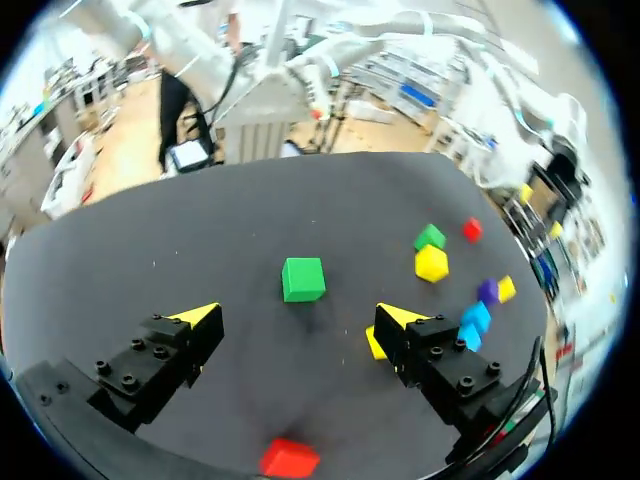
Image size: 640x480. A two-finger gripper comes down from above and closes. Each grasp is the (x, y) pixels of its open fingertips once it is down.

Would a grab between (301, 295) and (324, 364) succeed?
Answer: No

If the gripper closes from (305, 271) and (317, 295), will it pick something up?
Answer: No

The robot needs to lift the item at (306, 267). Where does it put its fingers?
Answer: [[270, 285], [326, 283]]

